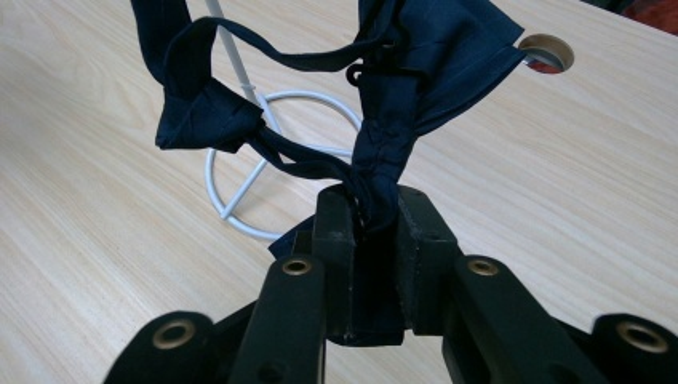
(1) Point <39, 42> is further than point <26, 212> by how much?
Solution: 8.0 cm
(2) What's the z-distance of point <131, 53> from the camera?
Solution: 34.7 cm
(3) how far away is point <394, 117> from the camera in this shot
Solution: 9.2 cm
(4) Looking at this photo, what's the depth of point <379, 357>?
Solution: 22.4 cm
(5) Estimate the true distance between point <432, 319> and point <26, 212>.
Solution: 34.2 cm
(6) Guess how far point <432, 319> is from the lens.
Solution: 7.8 cm
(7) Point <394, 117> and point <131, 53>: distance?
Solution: 35.9 cm
